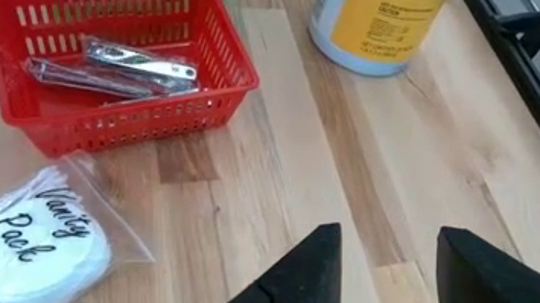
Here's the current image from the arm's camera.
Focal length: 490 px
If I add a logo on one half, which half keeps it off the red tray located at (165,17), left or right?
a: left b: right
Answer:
b: right
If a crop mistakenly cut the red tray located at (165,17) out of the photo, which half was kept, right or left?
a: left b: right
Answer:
b: right
